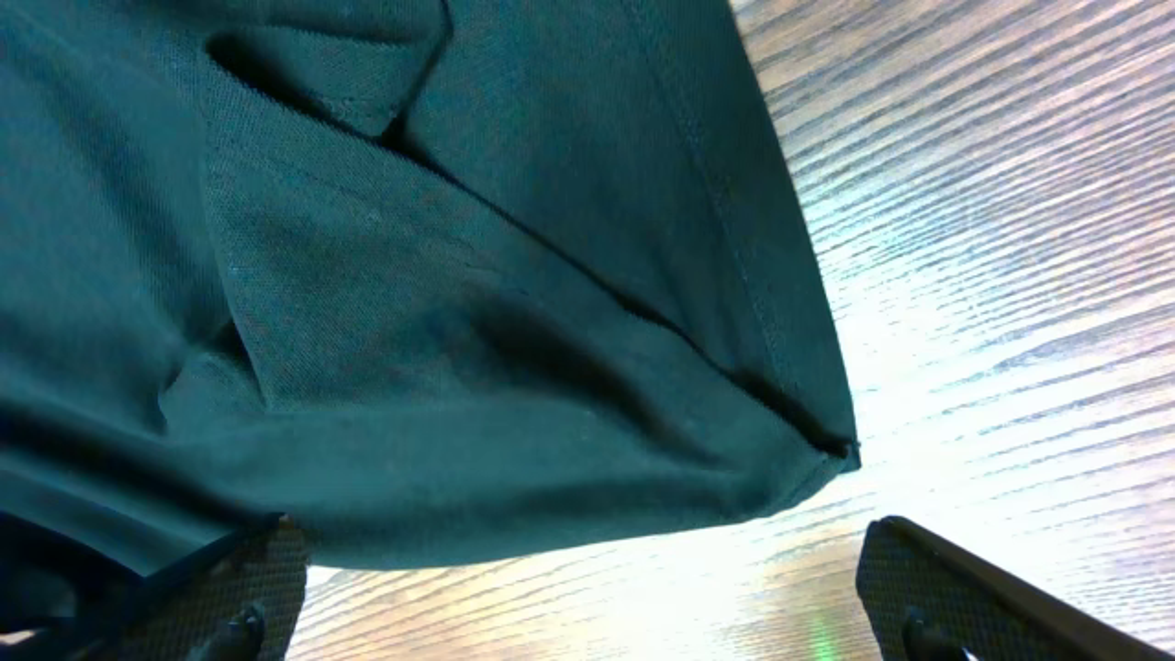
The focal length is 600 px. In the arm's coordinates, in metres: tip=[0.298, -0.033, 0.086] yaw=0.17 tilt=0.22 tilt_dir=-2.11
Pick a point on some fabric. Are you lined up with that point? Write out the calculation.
Fabric: pixel (414, 305)
Where the gripper would land: (630, 272)
Gap right in the image ≈ -0.067 m
Gap up in the image ≈ -0.016 m
Image right, in the arm's axes = (cos(yaw), sin(yaw)) = (cos(0.17), sin(0.17)) = (0.986, 0.169)
Image up, in the arm's axes = (-sin(yaw), cos(yaw)) = (-0.169, 0.986)
Move = gap right × image right + gap up × image up = -0.067 × (0.986, 0.169) + (-0.016) × (-0.169, 0.986) = (-0.063, -0.027) m
Goal = tip + move = (0.298, -0.033) + (-0.063, -0.027) = (0.235, -0.060) m
Length of the move = √((-0.063)² + (-0.027)²) = 0.069 m
Lined up (within 0.02 m)? 0.069 ≥ 0.02, so no
